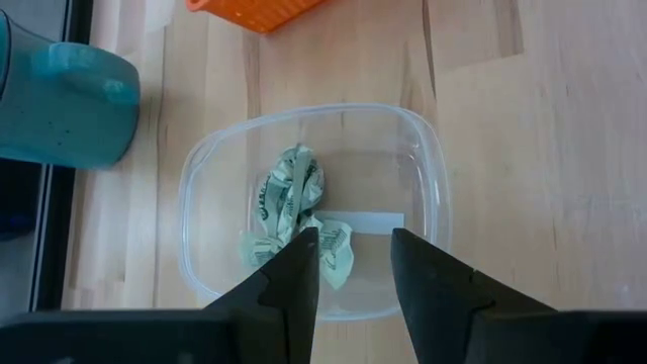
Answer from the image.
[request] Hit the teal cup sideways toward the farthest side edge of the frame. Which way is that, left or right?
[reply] right
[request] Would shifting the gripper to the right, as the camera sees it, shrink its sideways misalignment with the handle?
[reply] no
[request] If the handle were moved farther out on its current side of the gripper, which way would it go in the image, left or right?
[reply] left
